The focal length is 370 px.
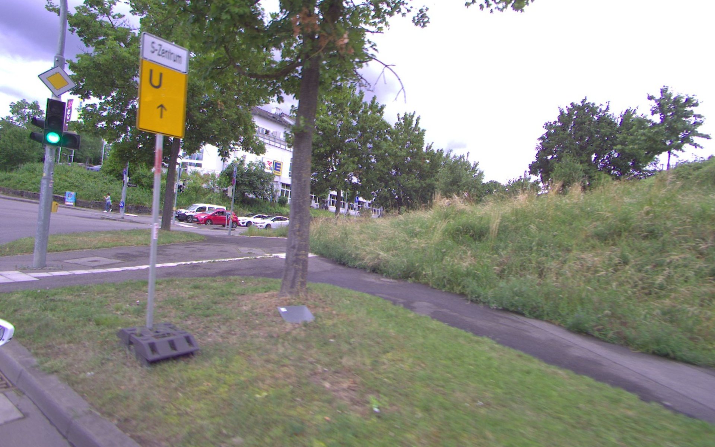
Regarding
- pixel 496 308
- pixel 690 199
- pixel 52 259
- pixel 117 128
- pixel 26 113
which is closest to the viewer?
pixel 496 308

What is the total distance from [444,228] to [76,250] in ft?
33.8

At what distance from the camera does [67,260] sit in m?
7.88

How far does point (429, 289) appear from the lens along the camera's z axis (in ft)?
28.5

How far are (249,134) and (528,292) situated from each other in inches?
497

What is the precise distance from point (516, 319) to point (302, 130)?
482 centimetres

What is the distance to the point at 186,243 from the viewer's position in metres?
13.5

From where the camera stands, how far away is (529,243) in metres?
9.67

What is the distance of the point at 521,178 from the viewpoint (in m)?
68.3

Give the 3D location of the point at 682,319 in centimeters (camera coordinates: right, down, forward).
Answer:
(504, 128, 573)

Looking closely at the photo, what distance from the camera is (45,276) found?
251 inches

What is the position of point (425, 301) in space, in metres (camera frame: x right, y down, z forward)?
(1.31, 1.29, 7.28)

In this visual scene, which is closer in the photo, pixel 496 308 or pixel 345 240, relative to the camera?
pixel 496 308

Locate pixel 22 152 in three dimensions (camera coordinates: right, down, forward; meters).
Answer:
(-32.14, -7.42, 35.04)

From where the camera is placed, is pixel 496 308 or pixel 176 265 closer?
pixel 496 308

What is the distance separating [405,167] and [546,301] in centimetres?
3714

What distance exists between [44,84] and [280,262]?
6207mm

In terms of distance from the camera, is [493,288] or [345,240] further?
[345,240]

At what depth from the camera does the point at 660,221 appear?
9.19 meters

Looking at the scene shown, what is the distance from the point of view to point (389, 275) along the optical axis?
10.0 metres

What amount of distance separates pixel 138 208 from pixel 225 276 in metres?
31.8

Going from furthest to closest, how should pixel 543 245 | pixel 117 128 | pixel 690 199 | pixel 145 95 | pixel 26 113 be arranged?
pixel 26 113, pixel 117 128, pixel 690 199, pixel 543 245, pixel 145 95

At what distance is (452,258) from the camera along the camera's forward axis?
10132mm
